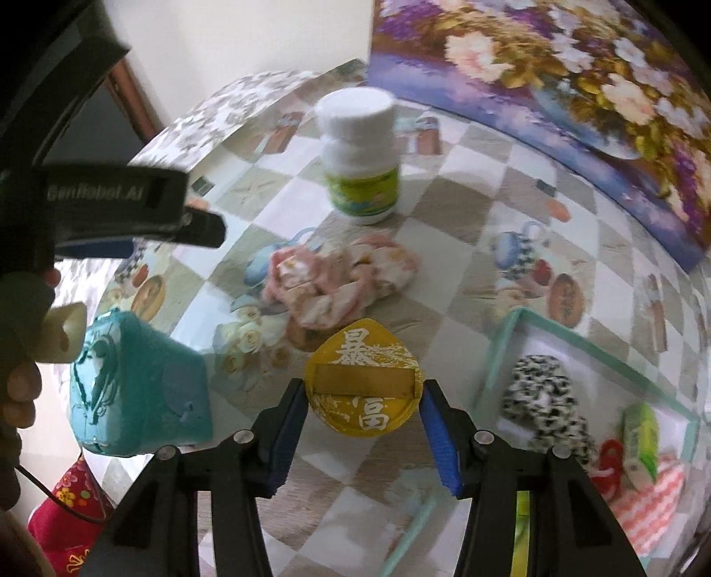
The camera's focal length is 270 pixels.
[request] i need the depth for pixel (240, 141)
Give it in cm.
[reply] Roughly 25.7 centimetres.
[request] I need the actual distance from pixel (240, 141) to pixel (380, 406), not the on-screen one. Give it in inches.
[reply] 12.8 inches
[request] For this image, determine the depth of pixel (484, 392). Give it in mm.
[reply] Maybe 140 millimetres.
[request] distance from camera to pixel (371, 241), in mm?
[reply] It's 187 millimetres away.
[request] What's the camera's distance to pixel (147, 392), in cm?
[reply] The camera is 10.5 centimetres from pixel (147, 392).
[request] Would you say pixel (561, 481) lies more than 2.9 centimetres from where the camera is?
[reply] yes
